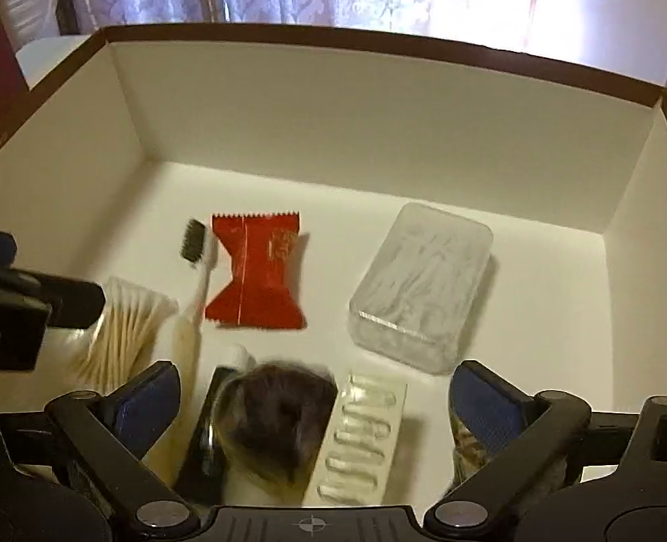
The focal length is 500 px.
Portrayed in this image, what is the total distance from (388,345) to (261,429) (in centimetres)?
8.7

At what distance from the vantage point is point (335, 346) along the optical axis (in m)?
0.273

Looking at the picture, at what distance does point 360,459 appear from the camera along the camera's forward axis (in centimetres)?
19.2

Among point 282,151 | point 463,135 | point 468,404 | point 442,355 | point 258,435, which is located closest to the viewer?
point 468,404

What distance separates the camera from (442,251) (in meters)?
0.281

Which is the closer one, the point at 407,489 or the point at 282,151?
the point at 407,489

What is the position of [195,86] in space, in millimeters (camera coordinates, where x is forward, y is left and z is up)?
(306, 89, 119)

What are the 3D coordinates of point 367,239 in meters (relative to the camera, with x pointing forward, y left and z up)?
(0.318, -0.022, 0.020)

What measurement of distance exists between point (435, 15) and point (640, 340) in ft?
4.188

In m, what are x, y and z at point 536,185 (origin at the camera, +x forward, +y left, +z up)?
(0.299, -0.128, 0.052)

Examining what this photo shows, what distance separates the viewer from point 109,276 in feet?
0.993

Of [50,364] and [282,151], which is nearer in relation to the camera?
[50,364]

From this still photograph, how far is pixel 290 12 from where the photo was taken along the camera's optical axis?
51.92 inches

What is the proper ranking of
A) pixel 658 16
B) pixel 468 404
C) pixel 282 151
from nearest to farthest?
1. pixel 468 404
2. pixel 282 151
3. pixel 658 16

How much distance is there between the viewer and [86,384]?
9.67 inches

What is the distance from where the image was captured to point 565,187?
0.960 feet

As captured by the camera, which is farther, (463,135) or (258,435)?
(463,135)

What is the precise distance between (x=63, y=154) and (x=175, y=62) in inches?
3.62

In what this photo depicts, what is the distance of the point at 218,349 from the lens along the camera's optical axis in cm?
27.1

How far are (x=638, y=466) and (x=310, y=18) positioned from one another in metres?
1.475

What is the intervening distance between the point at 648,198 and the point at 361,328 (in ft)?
0.581

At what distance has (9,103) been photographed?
0.274 m

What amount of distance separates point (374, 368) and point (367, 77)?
16.1 cm
